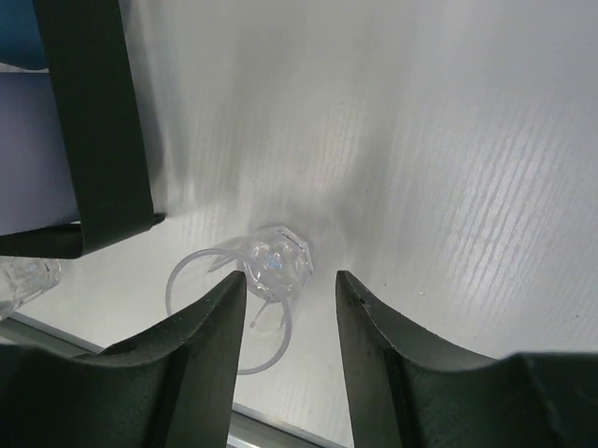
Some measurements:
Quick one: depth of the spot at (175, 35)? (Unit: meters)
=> about 0.212 meters
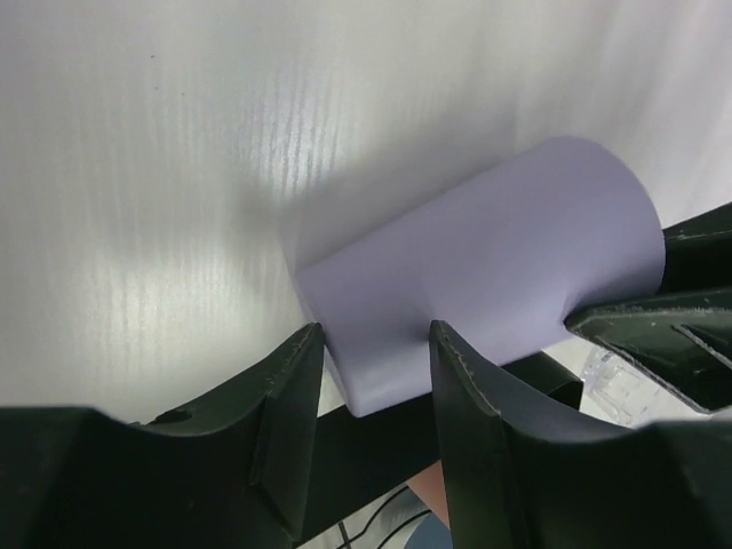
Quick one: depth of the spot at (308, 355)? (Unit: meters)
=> about 0.120 meters
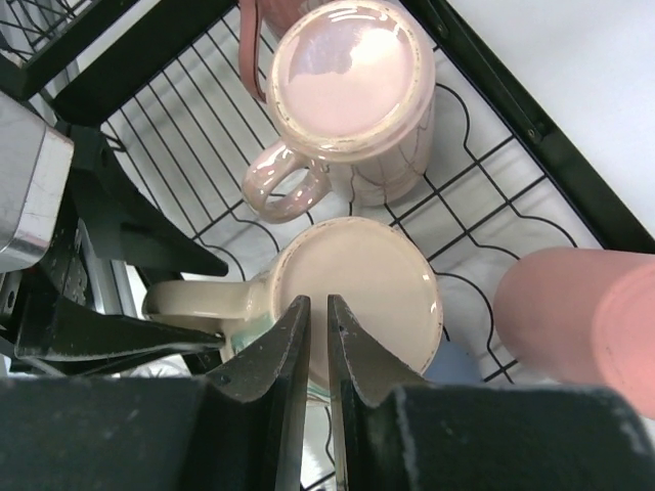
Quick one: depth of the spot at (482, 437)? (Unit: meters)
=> about 0.032 meters
